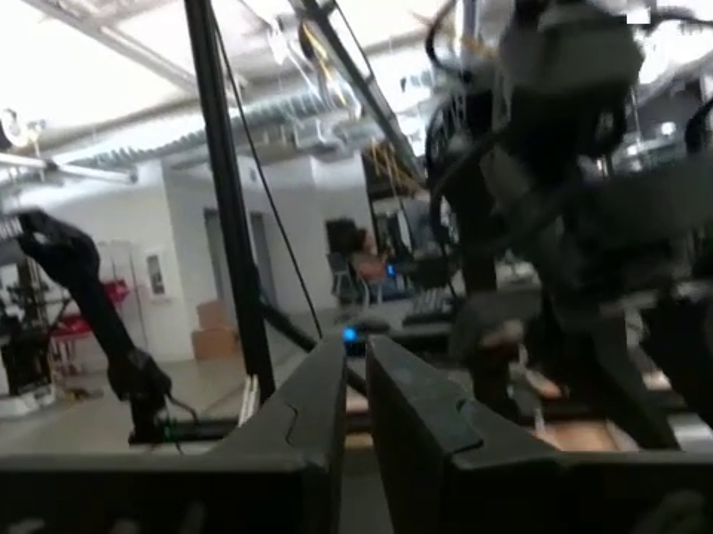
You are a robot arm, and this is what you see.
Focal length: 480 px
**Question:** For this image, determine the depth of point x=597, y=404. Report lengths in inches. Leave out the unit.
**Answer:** 9.9

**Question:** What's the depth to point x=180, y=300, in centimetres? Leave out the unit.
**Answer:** 525.4

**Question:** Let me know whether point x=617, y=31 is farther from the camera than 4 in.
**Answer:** Yes.

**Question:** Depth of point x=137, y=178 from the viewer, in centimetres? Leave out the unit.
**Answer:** 516.5

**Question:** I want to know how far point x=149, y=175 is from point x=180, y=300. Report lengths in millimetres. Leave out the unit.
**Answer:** 1427

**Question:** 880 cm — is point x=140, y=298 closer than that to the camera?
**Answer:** Yes.

